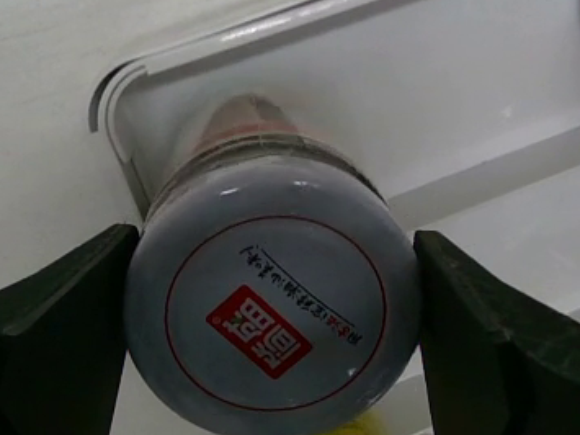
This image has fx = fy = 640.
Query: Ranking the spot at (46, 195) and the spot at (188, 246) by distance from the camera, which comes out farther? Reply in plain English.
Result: The spot at (46, 195) is the more distant one.
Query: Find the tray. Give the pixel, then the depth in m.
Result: (490, 84), 0.24 m
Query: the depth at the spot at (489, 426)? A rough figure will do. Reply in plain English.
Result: That's 0.09 m.
